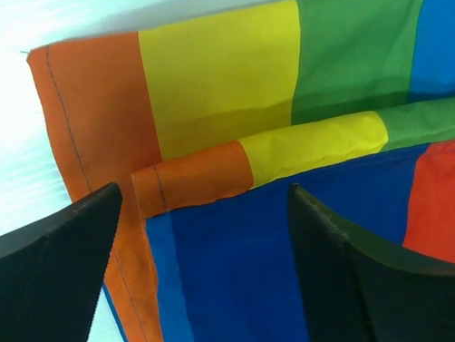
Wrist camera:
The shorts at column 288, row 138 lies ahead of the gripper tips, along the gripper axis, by 0.9 in.
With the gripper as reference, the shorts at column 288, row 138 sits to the right.
